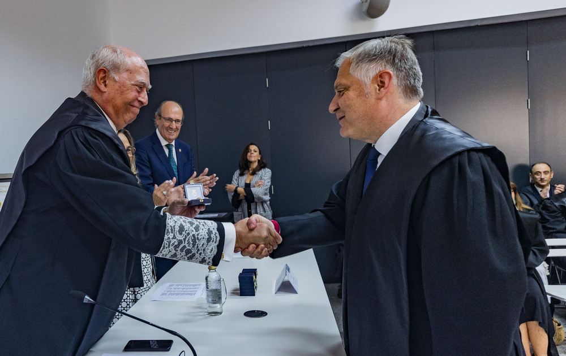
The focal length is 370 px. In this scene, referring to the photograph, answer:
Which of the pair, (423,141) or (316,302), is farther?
(316,302)

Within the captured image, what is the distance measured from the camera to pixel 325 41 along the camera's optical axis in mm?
4766

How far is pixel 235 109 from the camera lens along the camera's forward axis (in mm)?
5172

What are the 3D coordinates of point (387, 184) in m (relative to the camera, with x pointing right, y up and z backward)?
(0.29, -0.02, -1.05)

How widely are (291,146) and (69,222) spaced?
4.02 metres

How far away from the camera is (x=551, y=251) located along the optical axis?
287 cm

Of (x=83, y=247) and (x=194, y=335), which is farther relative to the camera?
(x=194, y=335)

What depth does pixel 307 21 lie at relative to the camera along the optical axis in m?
4.66

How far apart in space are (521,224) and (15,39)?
14.2 feet

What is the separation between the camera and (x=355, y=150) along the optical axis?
4.93 m

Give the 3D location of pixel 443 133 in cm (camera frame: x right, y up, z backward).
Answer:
(44, 12, -102)

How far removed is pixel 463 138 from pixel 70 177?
3.67 ft

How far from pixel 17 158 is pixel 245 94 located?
2.75 metres

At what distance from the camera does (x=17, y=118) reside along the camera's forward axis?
11.8 feet

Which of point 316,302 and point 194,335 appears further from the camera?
point 316,302

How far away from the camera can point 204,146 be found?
5293 millimetres

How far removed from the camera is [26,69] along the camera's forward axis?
371cm

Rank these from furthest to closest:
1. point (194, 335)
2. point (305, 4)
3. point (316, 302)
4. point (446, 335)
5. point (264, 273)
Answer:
1. point (305, 4)
2. point (264, 273)
3. point (316, 302)
4. point (194, 335)
5. point (446, 335)

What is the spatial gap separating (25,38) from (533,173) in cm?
572

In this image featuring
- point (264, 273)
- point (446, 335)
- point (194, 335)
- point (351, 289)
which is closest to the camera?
point (446, 335)

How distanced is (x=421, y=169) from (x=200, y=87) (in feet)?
15.4

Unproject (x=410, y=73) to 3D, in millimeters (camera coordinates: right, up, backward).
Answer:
(415, 341, -1223)

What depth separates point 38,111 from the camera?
152 inches
